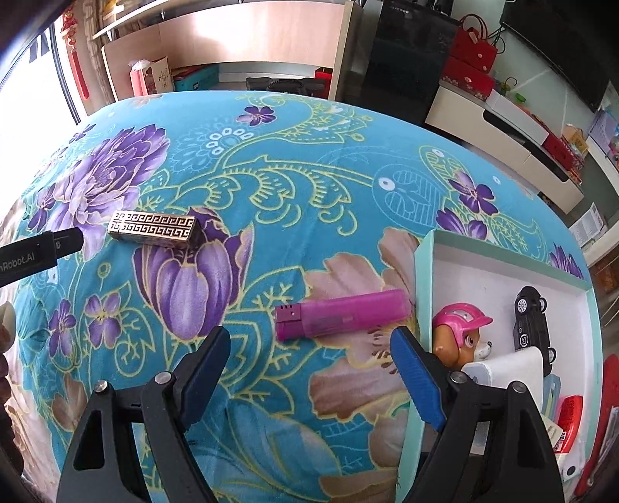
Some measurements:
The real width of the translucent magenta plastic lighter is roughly 0.020 meters.
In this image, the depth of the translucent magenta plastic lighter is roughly 0.125 meters.
